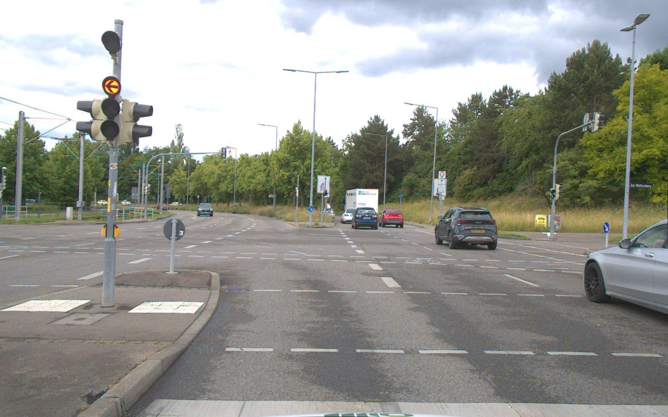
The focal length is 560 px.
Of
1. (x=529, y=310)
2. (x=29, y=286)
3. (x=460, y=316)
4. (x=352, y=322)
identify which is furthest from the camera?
(x=29, y=286)

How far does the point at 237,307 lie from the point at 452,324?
3205 millimetres

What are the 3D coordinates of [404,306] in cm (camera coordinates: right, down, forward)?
(101, 150, 874)

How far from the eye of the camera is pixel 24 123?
6886 cm

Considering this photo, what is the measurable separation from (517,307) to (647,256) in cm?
201

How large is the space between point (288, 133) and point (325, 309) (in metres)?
55.5

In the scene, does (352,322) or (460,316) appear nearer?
(352,322)

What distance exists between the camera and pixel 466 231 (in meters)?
21.6

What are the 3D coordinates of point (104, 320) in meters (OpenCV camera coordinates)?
(-2.99, 1.40, 7.16)

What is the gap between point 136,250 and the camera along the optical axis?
18.0 metres

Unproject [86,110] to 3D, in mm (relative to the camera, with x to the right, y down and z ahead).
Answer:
(-3555, -1265, 7889)

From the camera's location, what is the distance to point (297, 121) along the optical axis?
2495 inches

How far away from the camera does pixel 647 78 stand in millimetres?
47682

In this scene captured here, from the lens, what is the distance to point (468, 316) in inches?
314

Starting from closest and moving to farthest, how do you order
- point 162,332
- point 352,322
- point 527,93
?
point 162,332
point 352,322
point 527,93

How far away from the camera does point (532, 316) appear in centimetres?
804

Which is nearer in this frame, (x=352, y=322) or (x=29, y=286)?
(x=352, y=322)

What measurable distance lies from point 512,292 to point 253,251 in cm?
1073

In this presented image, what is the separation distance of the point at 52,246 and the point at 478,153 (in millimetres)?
57790

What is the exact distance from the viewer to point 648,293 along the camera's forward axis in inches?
319

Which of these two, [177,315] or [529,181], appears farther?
[529,181]

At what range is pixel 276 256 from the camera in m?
17.3

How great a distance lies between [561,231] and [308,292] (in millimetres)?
31781
